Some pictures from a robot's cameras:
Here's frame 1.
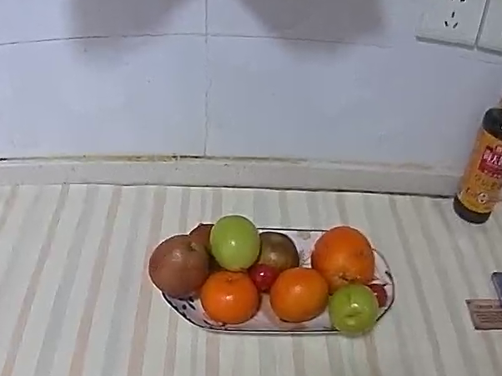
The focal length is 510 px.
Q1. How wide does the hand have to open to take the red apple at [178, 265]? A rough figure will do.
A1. 7 centimetres

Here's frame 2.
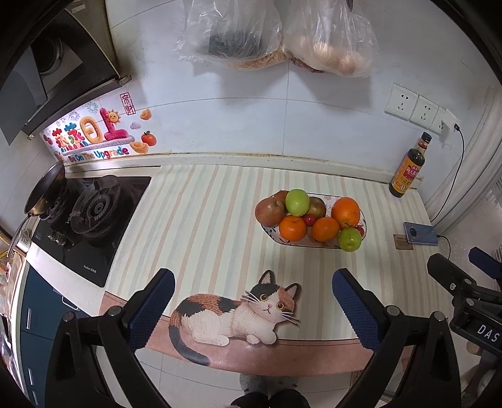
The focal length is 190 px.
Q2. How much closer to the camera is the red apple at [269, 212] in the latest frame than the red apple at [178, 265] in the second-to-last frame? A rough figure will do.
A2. 13 centimetres

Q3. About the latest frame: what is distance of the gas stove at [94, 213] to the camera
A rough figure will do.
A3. 50 centimetres

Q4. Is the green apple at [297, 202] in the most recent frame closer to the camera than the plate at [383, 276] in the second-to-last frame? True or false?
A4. True

